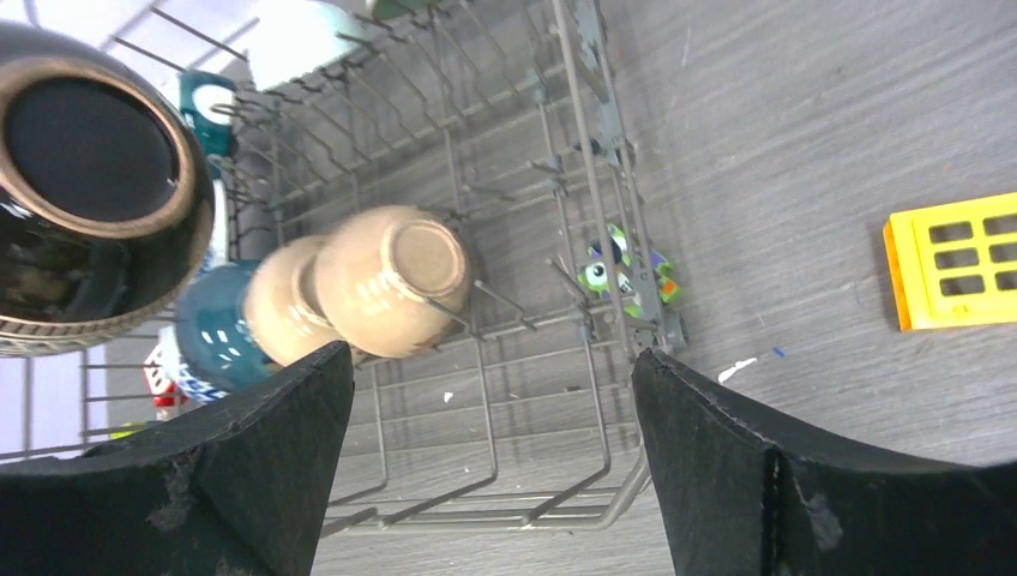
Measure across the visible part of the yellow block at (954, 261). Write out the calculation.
True size ≈ 6.3 cm
Edge pixels: (949, 204), (960, 325)
Size in the image = √((960 - 949)² + (325 - 204)²) = 121 px
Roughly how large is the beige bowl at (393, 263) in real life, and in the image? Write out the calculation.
True size ≈ 10.3 cm
Edge pixels: (340, 332), (446, 226)
Size in the image = √((446 - 340)² + (332 - 226)²) = 150 px
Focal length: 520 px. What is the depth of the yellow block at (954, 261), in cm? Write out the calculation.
Depth = focal length × true size / size in the image = 520 × 6.3 / 121 = 27.1 cm
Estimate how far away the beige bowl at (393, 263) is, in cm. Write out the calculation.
Depth = focal length × true size / size in the image = 520 × 10.3 / 150 = 35.7 cm
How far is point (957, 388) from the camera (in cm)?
28.6
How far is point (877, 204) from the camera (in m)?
0.315
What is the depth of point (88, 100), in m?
0.154
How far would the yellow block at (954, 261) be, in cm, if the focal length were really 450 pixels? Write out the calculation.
Depth = focal length × true size / size in the image = 450 × 6.3 / 121 = 23.4 cm
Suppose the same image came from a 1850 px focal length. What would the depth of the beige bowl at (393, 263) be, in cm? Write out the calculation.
Depth = focal length × true size / size in the image = 1850 × 10.3 / 150 = 127.0 cm
